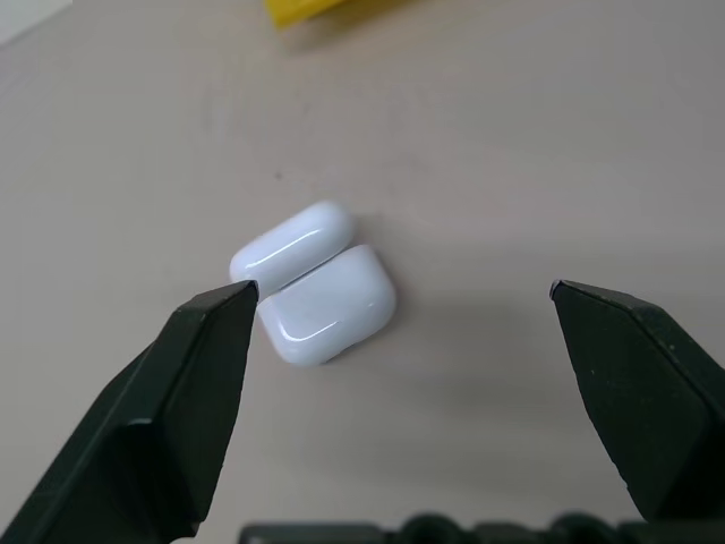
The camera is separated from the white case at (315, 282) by 16.7 cm.
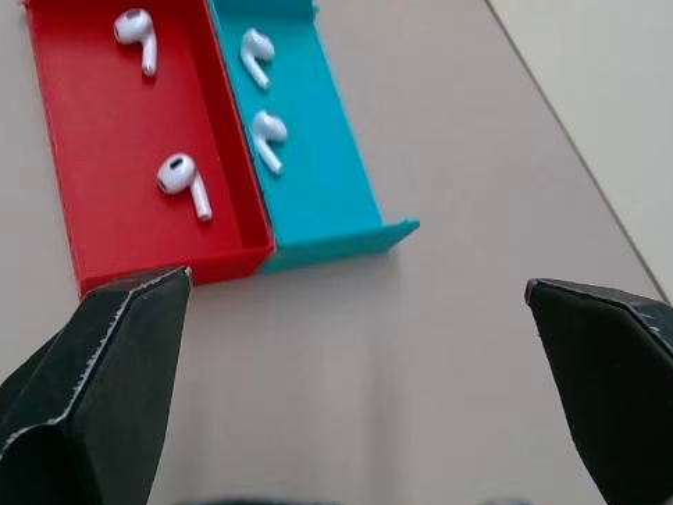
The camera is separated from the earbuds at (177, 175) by 23.5 cm.
